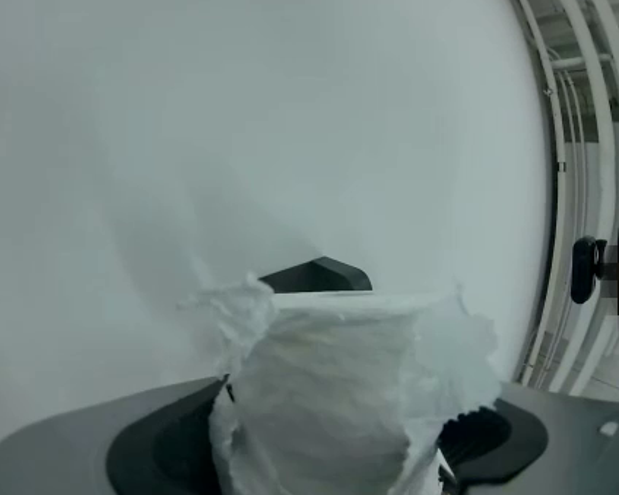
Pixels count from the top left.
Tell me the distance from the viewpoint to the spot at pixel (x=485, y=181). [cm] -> 48.2
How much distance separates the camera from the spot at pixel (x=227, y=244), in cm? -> 25.4
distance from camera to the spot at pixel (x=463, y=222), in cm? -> 45.1
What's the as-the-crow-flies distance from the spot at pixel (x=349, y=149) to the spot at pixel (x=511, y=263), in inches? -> 33.1
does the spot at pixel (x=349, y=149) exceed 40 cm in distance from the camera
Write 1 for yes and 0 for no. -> 0
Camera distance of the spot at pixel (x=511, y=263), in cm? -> 65.9
